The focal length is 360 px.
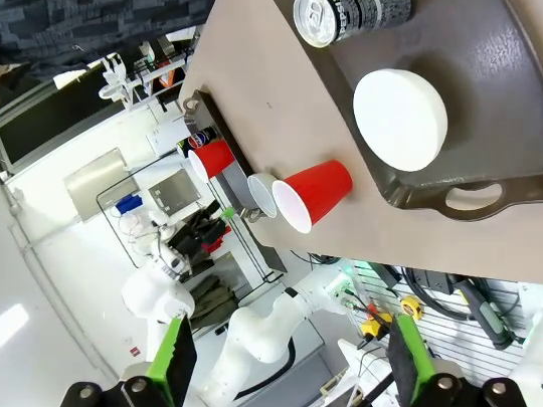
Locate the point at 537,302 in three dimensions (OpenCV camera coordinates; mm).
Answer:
(474, 172, 511)

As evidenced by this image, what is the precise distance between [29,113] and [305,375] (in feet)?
14.592

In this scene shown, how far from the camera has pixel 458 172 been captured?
0.386 meters

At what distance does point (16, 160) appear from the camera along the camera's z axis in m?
3.239

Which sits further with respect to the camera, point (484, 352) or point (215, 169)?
point (215, 169)

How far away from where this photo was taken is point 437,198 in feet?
1.379

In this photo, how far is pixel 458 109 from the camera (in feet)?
1.116

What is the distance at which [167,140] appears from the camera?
371.8 cm

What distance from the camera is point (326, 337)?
419.0 cm

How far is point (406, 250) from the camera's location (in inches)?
21.94

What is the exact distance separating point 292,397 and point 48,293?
312.7 cm

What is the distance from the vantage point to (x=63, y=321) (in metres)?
3.374

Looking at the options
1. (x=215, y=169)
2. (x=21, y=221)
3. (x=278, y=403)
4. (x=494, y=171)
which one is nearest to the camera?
(x=494, y=171)

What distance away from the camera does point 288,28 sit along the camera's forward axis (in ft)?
1.674

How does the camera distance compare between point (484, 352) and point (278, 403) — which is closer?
point (484, 352)

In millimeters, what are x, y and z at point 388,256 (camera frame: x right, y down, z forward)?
(206, 93, 615)

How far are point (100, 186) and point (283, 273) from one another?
7.523ft

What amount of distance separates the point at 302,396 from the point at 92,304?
2.760 meters

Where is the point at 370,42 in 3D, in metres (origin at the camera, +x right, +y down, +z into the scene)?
(0.115, -0.191, 0.391)

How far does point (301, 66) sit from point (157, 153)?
3403mm

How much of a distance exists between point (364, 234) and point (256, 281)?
3.613 meters

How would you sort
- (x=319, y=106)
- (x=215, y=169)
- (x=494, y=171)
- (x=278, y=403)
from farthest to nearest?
(x=278, y=403) > (x=215, y=169) > (x=319, y=106) > (x=494, y=171)

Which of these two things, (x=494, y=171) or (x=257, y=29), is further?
(x=257, y=29)
